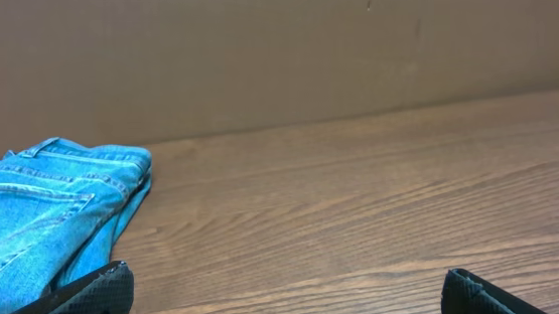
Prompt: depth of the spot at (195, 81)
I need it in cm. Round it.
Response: around 57cm

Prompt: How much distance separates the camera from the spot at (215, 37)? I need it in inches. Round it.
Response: around 21in

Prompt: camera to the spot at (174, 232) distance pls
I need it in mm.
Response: around 382mm

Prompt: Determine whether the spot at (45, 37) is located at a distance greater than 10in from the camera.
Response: yes

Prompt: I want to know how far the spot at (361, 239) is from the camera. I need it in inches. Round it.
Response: around 14in

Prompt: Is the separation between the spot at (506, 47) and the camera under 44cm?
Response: no

